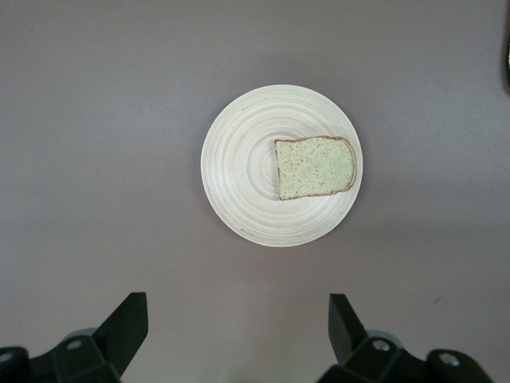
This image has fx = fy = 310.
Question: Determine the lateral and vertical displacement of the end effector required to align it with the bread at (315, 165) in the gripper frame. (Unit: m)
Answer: right by 0.119 meters / up by 0.080 meters

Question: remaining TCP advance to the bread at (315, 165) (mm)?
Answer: 422 millimeters

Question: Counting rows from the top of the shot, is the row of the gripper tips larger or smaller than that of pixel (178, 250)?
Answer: larger

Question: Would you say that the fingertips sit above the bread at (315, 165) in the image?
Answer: no

